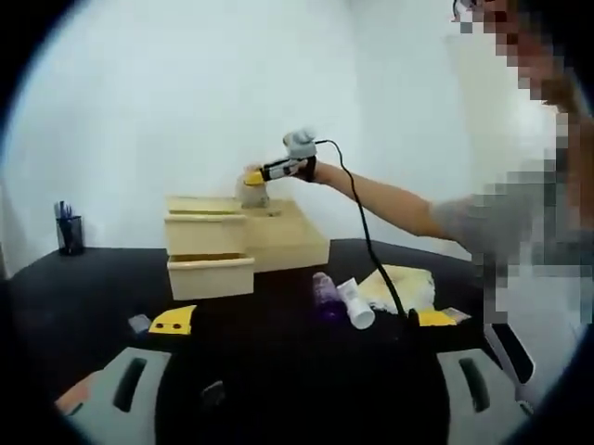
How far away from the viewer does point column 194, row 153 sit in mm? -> Around 482 mm.
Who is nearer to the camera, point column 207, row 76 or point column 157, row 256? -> Point column 157, row 256.
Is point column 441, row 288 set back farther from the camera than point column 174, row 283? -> Yep.
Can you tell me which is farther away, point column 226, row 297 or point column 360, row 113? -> Point column 360, row 113.
